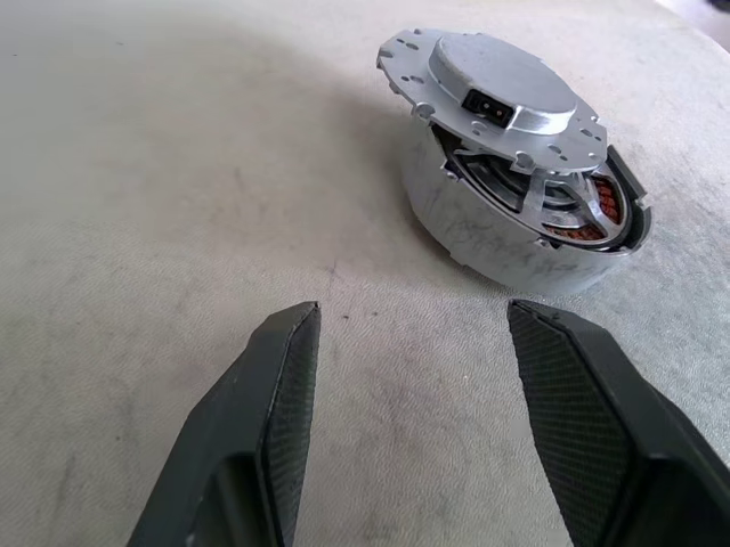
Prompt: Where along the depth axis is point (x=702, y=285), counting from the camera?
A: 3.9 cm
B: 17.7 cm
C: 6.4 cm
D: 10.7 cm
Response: B

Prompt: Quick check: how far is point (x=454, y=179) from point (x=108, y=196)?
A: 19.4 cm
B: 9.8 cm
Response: B

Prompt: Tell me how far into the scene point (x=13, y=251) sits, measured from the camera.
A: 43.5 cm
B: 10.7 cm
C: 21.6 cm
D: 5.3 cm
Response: B

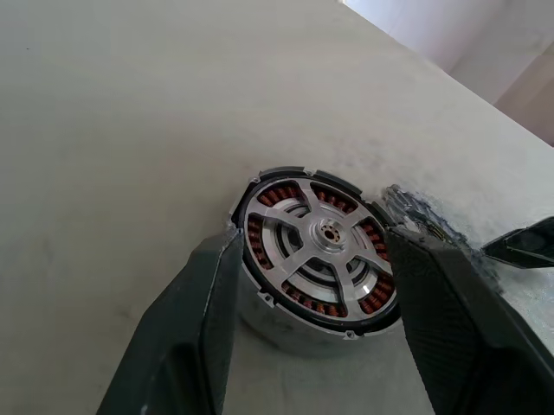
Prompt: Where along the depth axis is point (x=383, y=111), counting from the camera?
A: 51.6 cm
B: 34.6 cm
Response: B

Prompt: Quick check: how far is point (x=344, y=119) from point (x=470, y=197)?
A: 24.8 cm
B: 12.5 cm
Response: B

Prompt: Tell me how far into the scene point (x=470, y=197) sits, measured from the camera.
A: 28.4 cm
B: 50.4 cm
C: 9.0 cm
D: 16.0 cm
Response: A

